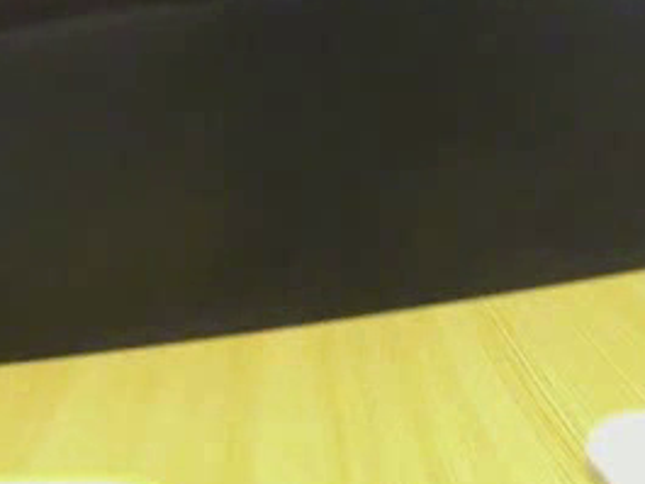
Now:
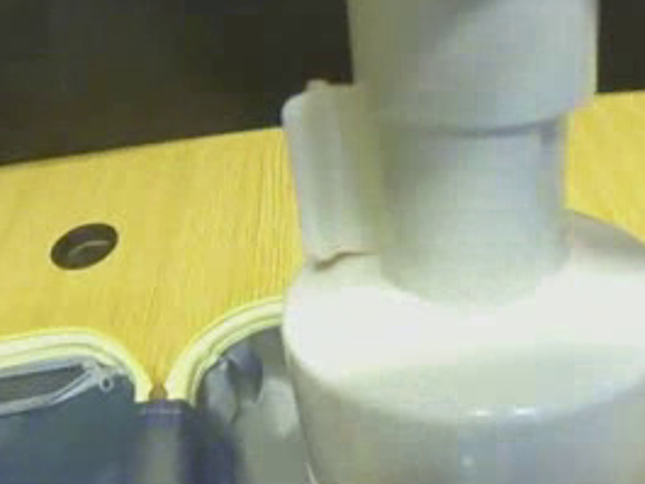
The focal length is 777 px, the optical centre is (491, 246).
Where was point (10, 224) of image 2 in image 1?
out of view
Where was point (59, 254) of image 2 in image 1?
out of view
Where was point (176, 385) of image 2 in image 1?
out of view
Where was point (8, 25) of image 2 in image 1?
out of view
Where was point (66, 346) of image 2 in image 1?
out of view
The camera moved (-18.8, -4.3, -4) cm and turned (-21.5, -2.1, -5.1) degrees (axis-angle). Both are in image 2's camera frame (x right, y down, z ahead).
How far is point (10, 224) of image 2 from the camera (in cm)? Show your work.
Match in image 1: out of view, so can't triangulate
Depth: about 59.6 cm
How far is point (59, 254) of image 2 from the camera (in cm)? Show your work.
Match in image 1: out of view, so can't triangulate
Depth: about 56.7 cm
